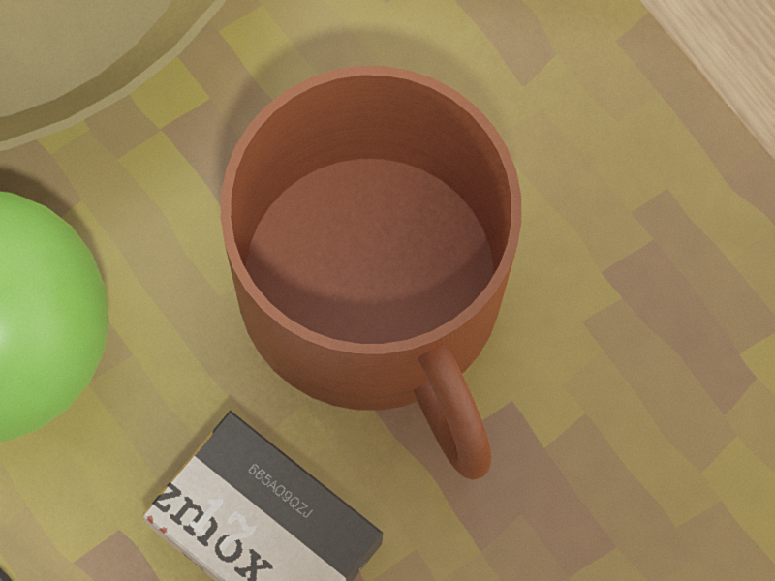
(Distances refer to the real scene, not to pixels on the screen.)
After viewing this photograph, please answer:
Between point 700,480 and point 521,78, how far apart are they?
5.88 inches

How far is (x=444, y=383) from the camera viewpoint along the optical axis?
0.586 metres

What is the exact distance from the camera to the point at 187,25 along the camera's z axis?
0.648 m

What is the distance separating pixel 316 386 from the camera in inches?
25.13

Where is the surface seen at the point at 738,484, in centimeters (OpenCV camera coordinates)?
(11.4, 6.3, 65.3)

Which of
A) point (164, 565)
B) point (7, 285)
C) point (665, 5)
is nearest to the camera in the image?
point (7, 285)

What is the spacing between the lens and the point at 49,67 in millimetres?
682

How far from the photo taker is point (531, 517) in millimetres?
650

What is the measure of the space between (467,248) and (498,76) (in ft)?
0.209

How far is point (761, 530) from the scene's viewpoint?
0.650 metres

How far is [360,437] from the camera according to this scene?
2.151 ft

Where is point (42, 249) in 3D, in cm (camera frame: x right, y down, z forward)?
(-10.4, -1.2, 60.3)

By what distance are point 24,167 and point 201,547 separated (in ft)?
0.492

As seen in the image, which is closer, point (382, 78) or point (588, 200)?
point (382, 78)

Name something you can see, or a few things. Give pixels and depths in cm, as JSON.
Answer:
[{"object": "mug", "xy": [375, 244], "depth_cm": 66.8}]

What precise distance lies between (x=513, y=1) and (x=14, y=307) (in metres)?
0.213

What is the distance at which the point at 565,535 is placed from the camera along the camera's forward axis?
648 millimetres

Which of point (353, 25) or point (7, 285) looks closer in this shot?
point (7, 285)
